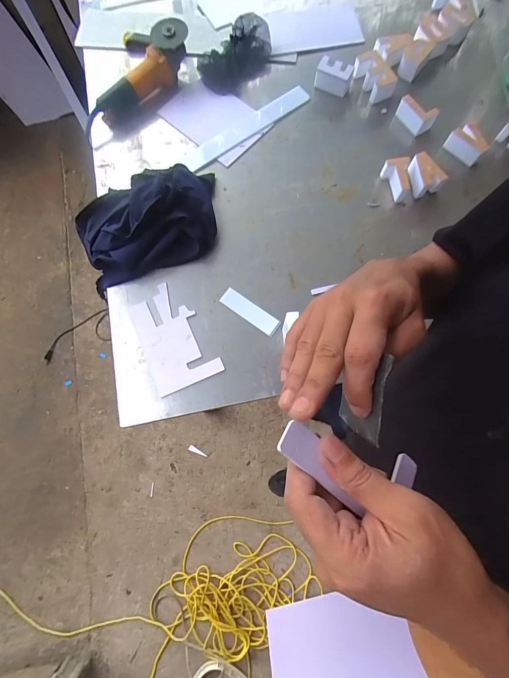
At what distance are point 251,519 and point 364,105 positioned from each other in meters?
1.493

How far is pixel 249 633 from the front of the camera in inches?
47.00

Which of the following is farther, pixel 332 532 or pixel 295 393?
pixel 295 393

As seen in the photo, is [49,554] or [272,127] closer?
[272,127]

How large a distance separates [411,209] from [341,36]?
23.47 inches

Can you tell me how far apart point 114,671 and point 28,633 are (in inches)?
14.61

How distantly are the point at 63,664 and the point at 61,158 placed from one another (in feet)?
8.220

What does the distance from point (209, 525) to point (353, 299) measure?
1.368 metres

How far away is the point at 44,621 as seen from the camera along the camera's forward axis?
1.225 metres

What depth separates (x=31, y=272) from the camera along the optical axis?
1655 mm

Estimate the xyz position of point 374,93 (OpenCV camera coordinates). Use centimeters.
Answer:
(29.7, -60.6, 76.8)

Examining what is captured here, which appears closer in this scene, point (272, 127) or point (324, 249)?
point (324, 249)

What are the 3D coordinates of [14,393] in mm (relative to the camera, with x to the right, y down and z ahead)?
(-1114, 254, 1447)

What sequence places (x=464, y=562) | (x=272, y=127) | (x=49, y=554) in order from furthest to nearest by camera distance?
(x=49, y=554) > (x=272, y=127) > (x=464, y=562)

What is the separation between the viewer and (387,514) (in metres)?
0.174

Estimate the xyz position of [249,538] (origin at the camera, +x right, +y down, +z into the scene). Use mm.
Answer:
(-20, 823, 1284)

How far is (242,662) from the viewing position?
1.168m

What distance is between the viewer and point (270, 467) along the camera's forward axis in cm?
134.3

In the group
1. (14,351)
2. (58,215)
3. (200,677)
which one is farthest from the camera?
(58,215)

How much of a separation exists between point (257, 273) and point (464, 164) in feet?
1.881

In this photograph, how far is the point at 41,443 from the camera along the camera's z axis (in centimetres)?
138.3

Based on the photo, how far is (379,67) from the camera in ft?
2.589

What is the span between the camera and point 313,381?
0.199 meters
